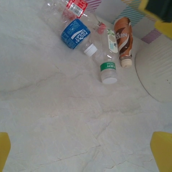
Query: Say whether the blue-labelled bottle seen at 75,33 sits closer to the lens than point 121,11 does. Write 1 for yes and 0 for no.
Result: 1
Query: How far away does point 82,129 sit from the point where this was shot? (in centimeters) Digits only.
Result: 30.1
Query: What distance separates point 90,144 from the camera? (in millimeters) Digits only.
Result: 299
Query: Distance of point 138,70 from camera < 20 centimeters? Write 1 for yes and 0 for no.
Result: 0
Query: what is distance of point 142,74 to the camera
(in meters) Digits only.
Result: 0.481
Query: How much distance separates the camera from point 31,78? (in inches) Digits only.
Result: 11.0
